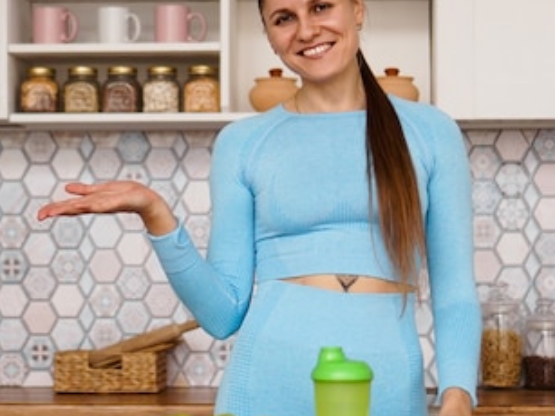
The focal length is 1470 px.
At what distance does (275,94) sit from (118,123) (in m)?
0.42

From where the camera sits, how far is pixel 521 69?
11.6 ft

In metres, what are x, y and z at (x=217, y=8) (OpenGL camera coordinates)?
(-0.16, 0.53, -3.92)

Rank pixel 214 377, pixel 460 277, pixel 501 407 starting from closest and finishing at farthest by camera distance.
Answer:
pixel 460 277
pixel 501 407
pixel 214 377

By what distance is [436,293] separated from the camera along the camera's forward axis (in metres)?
2.30

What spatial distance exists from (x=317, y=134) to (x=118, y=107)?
1.40 meters

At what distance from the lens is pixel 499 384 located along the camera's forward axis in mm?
3726

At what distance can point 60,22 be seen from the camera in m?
3.70

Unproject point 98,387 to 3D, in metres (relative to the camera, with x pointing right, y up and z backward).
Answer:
(-0.44, -0.45, -3.66)

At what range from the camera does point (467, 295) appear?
2272mm

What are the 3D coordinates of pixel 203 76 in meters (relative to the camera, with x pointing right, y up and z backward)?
(-0.18, 0.33, -3.66)

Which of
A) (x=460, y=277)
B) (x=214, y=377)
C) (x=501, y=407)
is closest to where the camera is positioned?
(x=460, y=277)

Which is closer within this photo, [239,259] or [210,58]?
[239,259]

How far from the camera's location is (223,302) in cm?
238

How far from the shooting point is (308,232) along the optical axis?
91.7 inches

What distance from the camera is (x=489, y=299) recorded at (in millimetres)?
3875

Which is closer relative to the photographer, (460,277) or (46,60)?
(460,277)

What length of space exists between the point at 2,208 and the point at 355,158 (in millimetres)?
1889

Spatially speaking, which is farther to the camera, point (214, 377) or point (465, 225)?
point (214, 377)

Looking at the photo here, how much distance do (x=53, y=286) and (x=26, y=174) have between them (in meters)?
0.31

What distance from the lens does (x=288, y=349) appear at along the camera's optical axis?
90.3 inches

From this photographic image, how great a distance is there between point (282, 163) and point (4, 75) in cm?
147

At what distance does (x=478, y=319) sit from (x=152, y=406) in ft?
4.28
